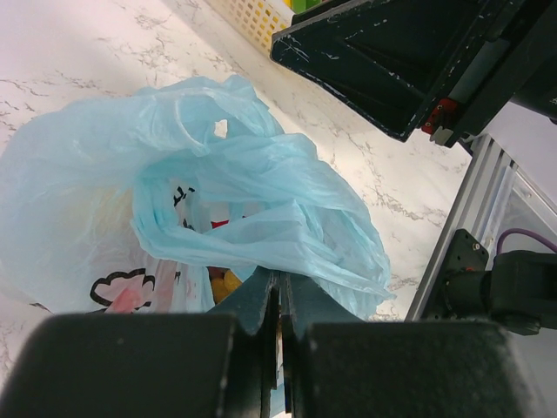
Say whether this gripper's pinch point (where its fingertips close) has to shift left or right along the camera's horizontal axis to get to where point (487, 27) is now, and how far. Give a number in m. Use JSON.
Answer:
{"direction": "right", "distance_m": 0.074}

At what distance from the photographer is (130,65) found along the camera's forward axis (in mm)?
365

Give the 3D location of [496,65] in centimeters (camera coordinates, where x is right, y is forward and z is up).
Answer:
(8.0, 12.6, 5.4)

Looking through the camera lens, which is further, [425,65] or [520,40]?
[425,65]

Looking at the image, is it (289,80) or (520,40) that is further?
(289,80)

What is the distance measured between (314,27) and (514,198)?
2.011 ft

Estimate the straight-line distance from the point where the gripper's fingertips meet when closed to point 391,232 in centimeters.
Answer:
35.3

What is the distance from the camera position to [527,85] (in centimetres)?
13.6

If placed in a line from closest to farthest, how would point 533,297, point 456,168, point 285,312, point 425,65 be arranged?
point 285,312, point 425,65, point 533,297, point 456,168

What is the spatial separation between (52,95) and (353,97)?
1.017ft

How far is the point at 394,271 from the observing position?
1.497 feet

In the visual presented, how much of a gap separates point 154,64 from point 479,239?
52.8 cm

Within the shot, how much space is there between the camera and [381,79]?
6.03 inches

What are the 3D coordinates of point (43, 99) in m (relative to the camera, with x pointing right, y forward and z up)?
(-0.229, 0.323, 0.106)

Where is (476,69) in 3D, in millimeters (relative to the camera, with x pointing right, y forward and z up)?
(75, 131, 55)

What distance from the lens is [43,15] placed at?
0.339 m

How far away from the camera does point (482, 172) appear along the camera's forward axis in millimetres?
583

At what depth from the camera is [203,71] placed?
1.313 feet

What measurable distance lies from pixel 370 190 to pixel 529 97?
0.330 metres

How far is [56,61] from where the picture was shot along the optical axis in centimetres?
33.5

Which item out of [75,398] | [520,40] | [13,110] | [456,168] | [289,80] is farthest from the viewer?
[456,168]

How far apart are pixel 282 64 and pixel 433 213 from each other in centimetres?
41.8

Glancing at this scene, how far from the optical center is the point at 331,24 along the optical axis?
14.7cm

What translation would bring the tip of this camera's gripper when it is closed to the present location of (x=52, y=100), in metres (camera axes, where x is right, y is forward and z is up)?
(-0.221, 0.176, 0.124)

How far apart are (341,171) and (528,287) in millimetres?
247

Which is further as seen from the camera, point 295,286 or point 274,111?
point 274,111

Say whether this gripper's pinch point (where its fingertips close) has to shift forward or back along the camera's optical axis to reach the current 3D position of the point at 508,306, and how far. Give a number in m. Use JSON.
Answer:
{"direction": "forward", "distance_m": 0.216}
